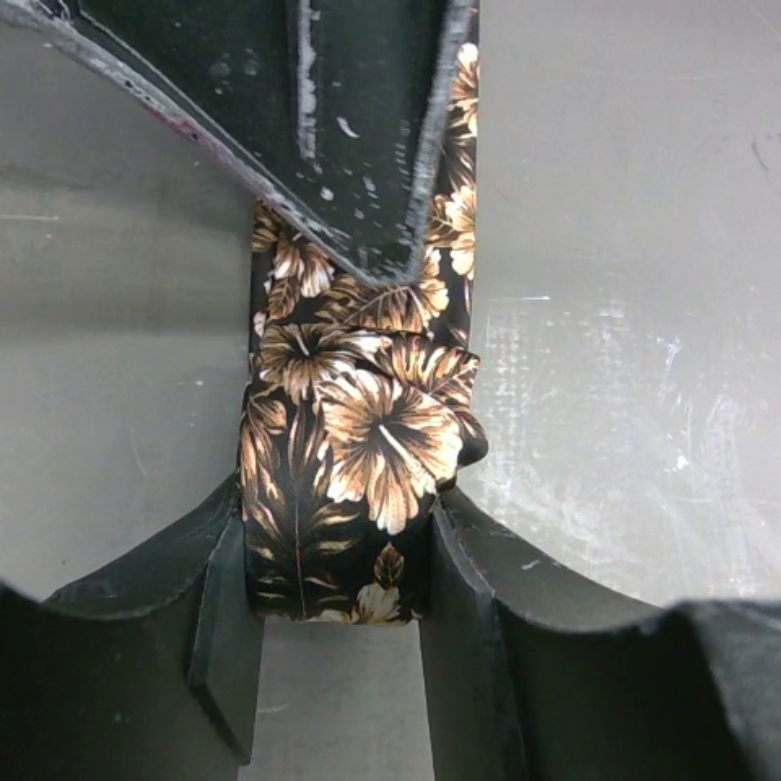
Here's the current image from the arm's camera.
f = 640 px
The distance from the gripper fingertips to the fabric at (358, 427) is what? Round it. 0.04 meters.
